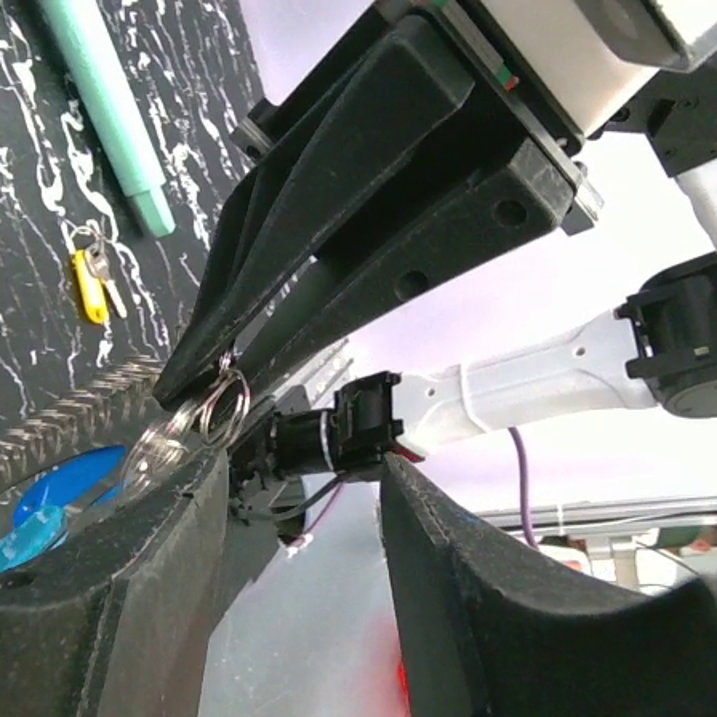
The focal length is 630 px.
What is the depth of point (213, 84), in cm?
63.4
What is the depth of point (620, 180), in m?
0.693
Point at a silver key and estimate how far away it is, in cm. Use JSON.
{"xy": [95, 256], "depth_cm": 42.2}
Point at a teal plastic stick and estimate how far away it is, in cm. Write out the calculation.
Pixel: (106, 104)
Opposite edges: (93, 122), (135, 104)
Span in the image = √((135 - 93)² + (122 - 104)²) = 46 px
True span ≈ 3.1 cm
Distance from the camera = focal length · true span / span in the image = 630 · 3.1 / 46 = 42.5 cm
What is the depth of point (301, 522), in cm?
65.3
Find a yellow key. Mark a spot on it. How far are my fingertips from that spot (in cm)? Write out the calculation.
Where the fingertips would meet: pixel (302, 466), depth ≈ 14.9 cm
Yellow key: pixel (92, 292), depth ≈ 40.8 cm
Forward = object depth - fingertip depth = 40.8 - 14.9 = 25.9 cm
Right of the fingertips ≈ -14.0 cm
Down from the fingertips ≈ -8.1 cm
Distance = √(forward² + right² + down²) = √(25.9² + (-14.0)² + (-8.1)²) = 30.5 cm
